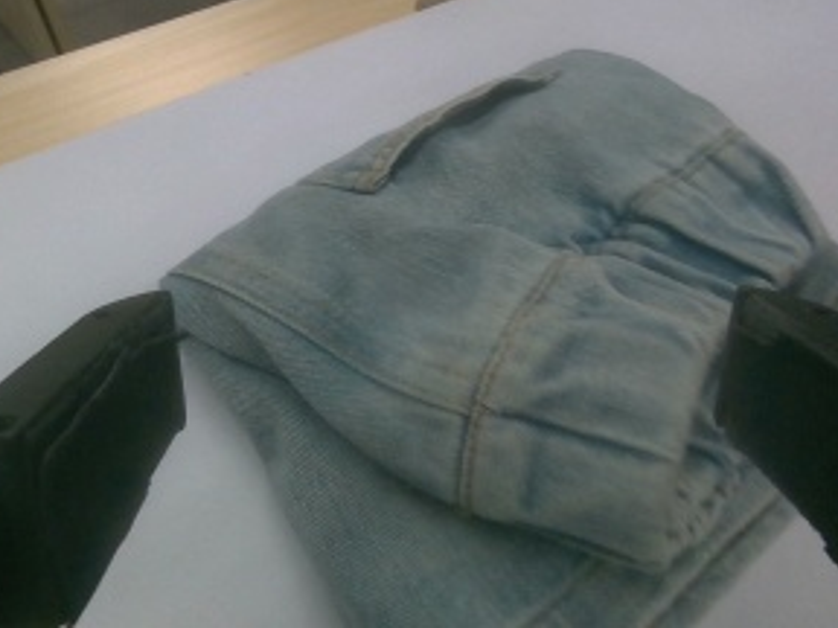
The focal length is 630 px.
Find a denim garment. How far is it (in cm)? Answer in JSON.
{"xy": [452, 315], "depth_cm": 16.2}
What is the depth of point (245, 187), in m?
0.254
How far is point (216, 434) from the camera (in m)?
0.191
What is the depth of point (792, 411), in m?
0.079
